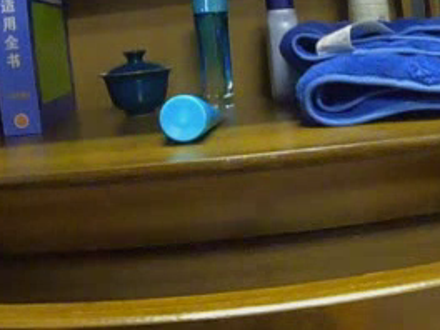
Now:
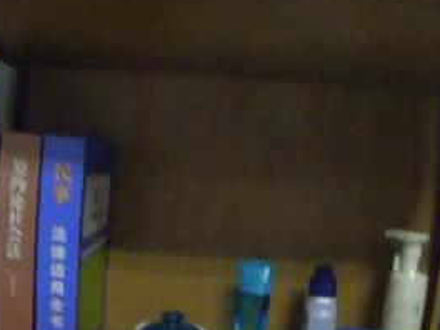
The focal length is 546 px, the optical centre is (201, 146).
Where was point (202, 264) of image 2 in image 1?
[159, 14]
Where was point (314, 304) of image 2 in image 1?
[274, 17]
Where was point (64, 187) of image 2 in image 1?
out of view
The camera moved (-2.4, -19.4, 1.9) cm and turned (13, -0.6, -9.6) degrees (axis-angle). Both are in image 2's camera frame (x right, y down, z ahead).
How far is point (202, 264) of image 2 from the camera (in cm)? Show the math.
Match in image 1: (159, 14)
Lens distortion: too large to triangulate
Depth ≈ 64.1 cm
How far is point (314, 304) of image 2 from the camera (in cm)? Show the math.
Match in image 1: (274, 17)
Lens distortion: too large to triangulate
Depth ≈ 54.0 cm
